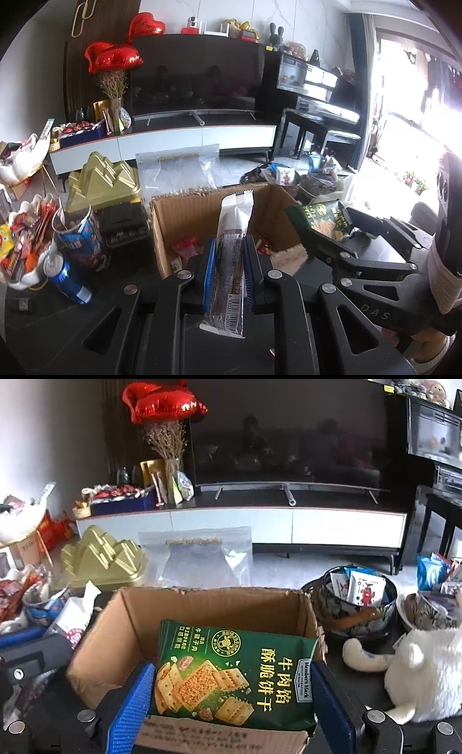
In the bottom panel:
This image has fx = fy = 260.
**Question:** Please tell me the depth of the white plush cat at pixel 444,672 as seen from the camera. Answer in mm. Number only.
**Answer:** 224

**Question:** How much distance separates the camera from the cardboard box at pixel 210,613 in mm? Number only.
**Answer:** 320

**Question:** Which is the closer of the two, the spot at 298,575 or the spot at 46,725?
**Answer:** spot at 46,725

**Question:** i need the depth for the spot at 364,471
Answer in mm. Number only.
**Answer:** 1406

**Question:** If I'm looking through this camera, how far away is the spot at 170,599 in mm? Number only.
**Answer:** 316

